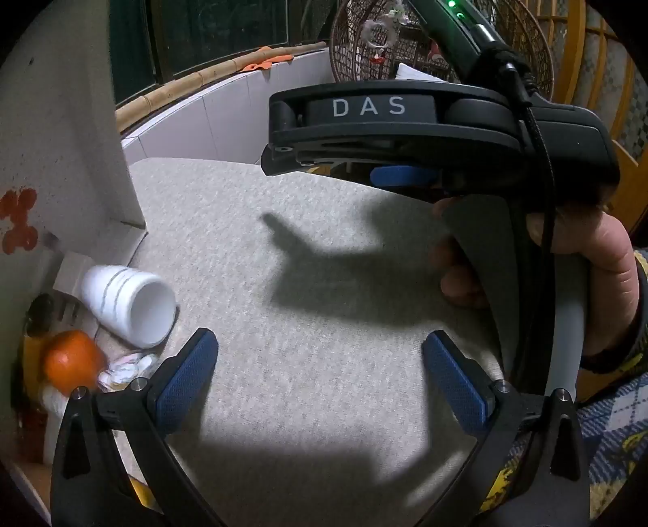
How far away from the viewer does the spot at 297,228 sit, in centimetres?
About 16.2 centimetres
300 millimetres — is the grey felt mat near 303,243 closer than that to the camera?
Yes
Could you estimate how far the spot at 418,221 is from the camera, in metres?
About 0.169 metres
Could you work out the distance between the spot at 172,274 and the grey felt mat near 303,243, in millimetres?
About 88 millimetres
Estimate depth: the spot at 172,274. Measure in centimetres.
About 13.9 centimetres
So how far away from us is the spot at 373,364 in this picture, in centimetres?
About 11.2 centimetres
